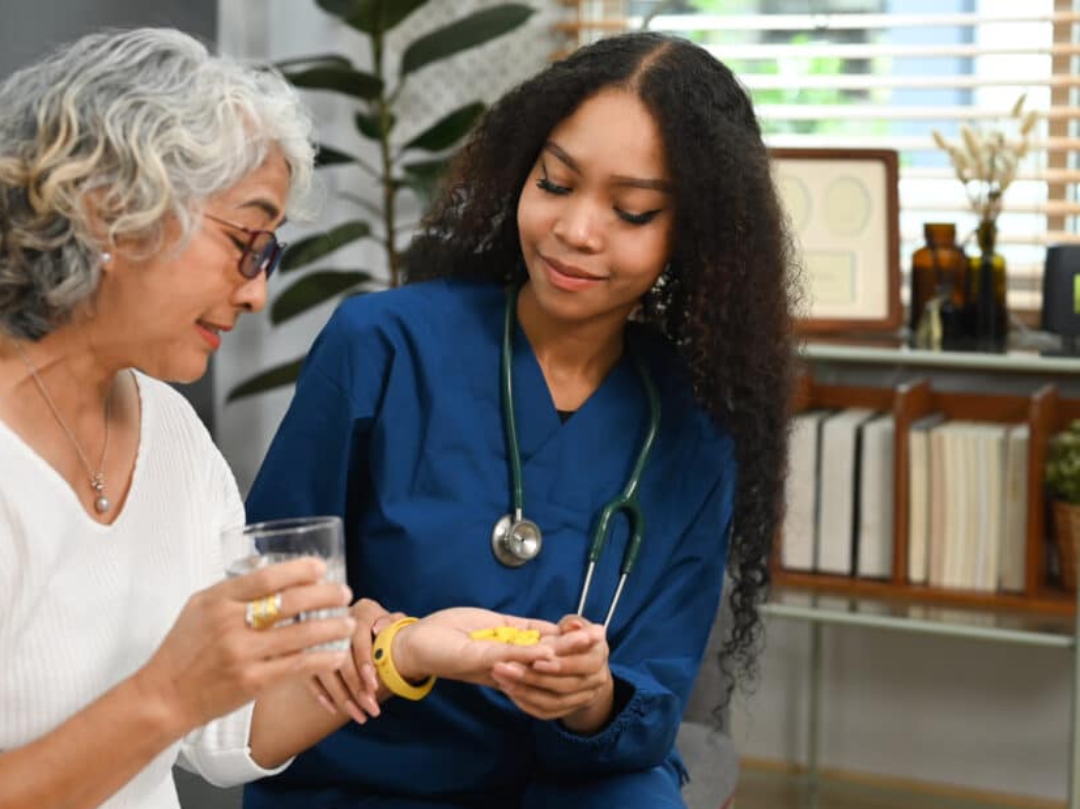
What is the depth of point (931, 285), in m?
2.91
